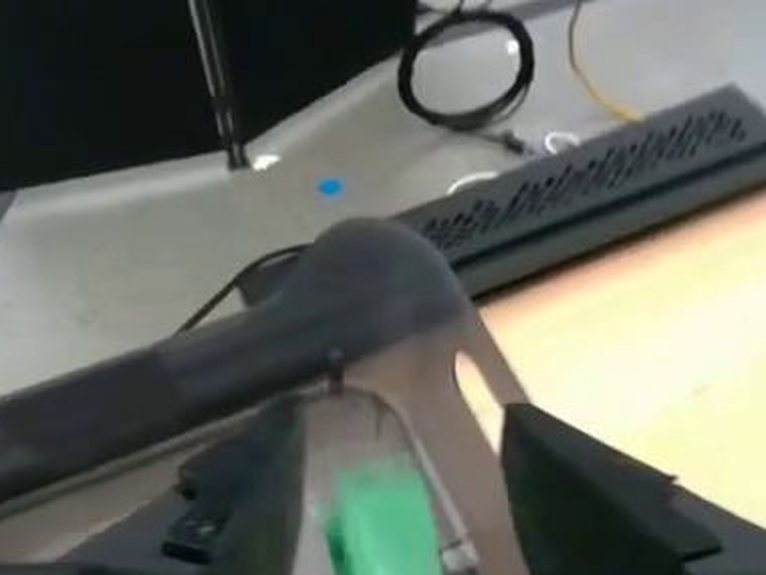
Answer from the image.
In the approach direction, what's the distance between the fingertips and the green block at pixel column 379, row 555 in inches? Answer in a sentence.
That'd be 0.6 inches.
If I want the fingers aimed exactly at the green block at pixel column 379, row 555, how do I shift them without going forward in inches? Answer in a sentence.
It needs 0.2 inches to the left and 1.5 inches down.
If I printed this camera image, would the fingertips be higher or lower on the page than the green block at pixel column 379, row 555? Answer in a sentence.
In the camera image, the fingertips appear higher than the green block at pixel column 379, row 555.
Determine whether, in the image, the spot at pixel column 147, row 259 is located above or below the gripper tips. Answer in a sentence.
The spot at pixel column 147, row 259 appears above the gripper tips in the image.
